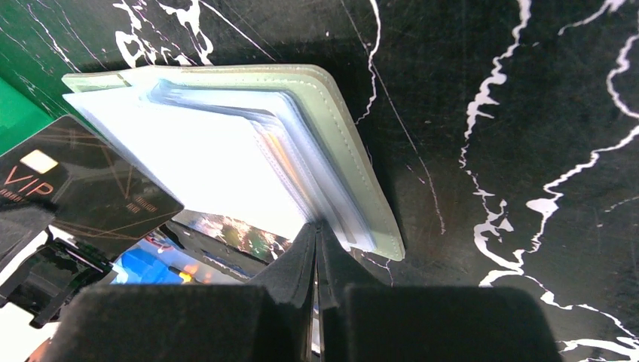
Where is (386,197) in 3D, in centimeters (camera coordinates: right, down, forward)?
(2.5, 0.5, 12.1)

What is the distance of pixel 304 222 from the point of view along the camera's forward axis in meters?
0.145

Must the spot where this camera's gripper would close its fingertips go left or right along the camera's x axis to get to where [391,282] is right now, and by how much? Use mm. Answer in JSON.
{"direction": "right", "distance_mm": 49}

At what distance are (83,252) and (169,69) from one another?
1.359 ft

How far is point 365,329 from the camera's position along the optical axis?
0.030 metres

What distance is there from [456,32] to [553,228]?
66 millimetres

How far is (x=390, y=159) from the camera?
103 mm

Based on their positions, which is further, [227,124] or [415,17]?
[227,124]

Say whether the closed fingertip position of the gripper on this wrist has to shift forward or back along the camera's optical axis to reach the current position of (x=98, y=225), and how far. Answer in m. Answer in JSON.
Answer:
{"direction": "forward", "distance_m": 0.043}

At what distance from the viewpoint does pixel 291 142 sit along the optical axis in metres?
0.098

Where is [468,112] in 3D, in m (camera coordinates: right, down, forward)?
(0.035, -0.017, 0.077)

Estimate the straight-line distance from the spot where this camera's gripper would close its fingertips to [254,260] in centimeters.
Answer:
19.7

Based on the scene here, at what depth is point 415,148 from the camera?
9.5 cm

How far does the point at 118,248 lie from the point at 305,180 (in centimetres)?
15.9

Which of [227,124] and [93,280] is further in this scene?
[93,280]

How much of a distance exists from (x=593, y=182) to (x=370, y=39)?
6.2 cm

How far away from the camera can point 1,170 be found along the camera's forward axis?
157 millimetres

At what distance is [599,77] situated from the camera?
0.058m

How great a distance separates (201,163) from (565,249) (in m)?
0.136

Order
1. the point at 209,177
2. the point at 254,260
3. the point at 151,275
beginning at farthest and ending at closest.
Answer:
the point at 151,275 → the point at 254,260 → the point at 209,177

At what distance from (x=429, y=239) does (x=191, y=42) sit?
112 mm

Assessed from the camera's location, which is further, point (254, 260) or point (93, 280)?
point (93, 280)

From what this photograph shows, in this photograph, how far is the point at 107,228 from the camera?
196 millimetres

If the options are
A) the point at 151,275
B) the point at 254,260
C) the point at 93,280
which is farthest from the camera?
the point at 151,275

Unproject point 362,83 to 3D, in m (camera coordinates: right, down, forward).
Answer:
(0.011, -0.026, 0.085)

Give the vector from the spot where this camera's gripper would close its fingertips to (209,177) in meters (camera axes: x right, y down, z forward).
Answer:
(-0.044, -0.021, 0.004)

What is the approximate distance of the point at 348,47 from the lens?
7.8 centimetres
